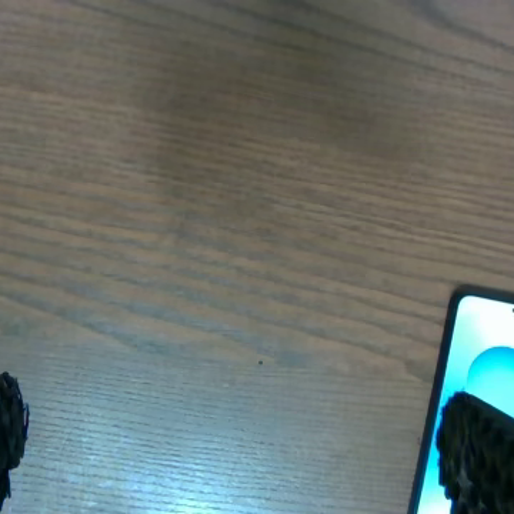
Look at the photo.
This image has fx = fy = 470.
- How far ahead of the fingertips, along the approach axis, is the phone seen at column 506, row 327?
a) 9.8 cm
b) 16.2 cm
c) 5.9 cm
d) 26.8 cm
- b)
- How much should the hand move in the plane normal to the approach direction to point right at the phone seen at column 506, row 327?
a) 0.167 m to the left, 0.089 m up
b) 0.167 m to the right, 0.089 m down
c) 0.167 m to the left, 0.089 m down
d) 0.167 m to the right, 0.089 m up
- b)
